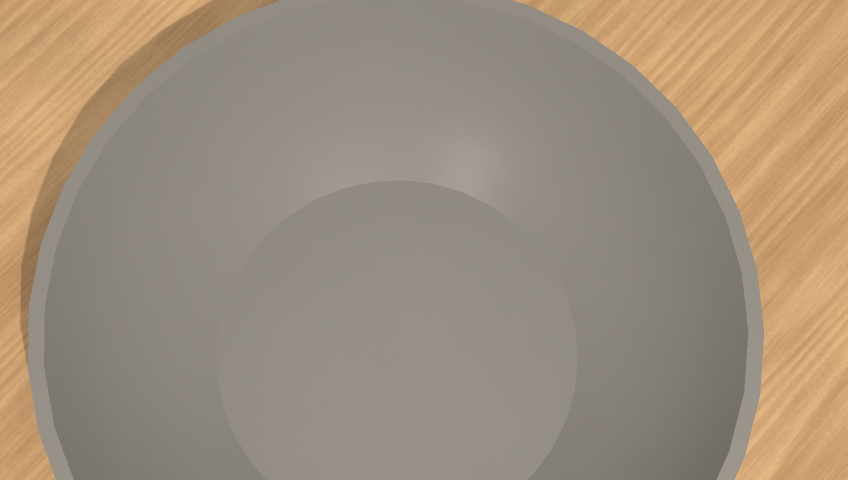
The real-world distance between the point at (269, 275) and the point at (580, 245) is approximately 65mm.
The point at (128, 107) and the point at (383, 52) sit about 54mm from each other.
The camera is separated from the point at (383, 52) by 325mm.
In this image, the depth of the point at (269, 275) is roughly 331mm.
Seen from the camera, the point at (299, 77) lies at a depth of 325mm.
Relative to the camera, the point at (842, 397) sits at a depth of 330mm.
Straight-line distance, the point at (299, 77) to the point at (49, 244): 62mm.
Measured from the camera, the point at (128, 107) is 308mm away.
